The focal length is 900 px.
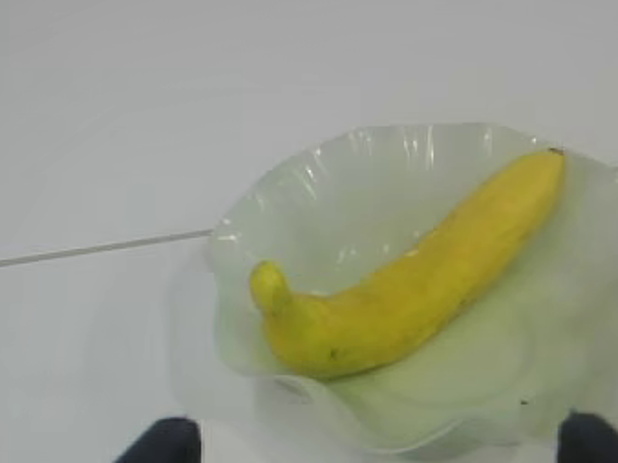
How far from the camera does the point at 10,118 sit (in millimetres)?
619

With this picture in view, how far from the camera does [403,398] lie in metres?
0.408

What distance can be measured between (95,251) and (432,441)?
22.2cm

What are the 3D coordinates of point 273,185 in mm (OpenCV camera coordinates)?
(-18, -23, 455)

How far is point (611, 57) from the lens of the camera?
2.083ft

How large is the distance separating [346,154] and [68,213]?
17.3 centimetres

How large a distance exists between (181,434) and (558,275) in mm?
367

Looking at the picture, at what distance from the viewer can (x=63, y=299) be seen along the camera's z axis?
1.571 feet

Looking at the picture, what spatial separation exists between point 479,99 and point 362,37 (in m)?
0.120

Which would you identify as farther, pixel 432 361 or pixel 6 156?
pixel 6 156

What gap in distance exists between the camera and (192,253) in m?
0.499

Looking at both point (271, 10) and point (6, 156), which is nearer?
point (6, 156)

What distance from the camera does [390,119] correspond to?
590 millimetres

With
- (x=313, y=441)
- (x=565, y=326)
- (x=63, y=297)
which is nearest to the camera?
(x=313, y=441)

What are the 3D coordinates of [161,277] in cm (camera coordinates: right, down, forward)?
(-7.9, 2.5, 48.7)

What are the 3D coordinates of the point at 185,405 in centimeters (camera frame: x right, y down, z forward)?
(-5.7, 8.0, 41.8)

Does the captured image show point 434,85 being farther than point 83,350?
Yes

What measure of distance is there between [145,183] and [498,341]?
0.241m

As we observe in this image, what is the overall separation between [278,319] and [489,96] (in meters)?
0.305

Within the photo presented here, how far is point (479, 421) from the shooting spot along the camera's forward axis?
37.4 centimetres

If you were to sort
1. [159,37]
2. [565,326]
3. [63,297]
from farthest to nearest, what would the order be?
[159,37], [63,297], [565,326]

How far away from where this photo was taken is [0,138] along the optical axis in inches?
23.64

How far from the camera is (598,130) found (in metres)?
0.568
